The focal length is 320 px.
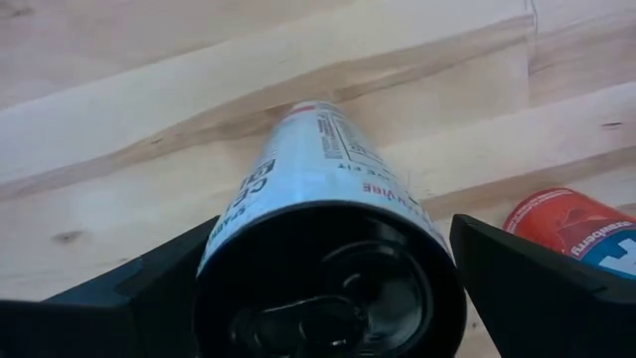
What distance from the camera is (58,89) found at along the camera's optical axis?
20.0cm

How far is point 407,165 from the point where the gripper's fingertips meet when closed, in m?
0.13

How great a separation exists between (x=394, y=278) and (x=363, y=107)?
152 millimetres

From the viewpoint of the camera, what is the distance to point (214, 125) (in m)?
0.21

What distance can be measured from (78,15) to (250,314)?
210 millimetres

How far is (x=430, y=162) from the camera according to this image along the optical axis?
221mm

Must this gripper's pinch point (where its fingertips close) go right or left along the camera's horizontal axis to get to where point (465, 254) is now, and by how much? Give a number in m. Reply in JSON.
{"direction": "right", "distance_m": 0.035}

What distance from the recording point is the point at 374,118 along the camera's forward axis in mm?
210

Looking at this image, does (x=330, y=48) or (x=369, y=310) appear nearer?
(x=369, y=310)

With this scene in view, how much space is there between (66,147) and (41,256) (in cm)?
9.3

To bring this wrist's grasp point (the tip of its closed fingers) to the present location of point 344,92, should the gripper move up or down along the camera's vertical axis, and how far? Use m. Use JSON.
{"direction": "up", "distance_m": 0.073}

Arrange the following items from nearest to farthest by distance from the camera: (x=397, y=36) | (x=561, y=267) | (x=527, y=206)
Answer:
(x=561, y=267) → (x=397, y=36) → (x=527, y=206)

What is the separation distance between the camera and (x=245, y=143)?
0.21m

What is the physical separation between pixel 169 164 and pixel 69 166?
69mm

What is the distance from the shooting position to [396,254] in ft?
0.23

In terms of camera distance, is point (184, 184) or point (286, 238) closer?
point (286, 238)

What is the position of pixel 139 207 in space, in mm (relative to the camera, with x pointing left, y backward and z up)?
(124, -228, -20)

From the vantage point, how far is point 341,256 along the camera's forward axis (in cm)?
7.1

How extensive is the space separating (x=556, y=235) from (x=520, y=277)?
14.5 cm

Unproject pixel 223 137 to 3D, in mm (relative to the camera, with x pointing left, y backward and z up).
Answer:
(60, -212, 28)

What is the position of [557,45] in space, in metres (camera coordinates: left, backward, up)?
(-0.152, -0.198, 0.084)

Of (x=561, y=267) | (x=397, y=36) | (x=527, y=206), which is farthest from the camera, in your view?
(x=527, y=206)

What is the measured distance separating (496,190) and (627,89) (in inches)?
4.00

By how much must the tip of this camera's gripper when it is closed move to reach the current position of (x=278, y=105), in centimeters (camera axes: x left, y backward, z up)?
(3.3, -9.7, 6.6)

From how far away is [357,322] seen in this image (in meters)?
0.07

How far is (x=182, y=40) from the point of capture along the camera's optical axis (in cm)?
19.2
